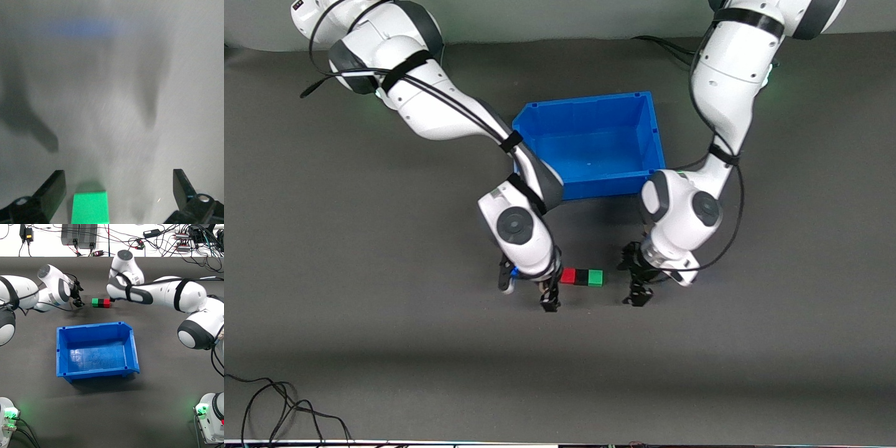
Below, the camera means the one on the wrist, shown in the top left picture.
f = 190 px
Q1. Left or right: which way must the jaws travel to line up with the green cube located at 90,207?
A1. I'm going with left.

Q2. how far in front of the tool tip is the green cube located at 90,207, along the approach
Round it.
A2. 1 cm along the approach axis.

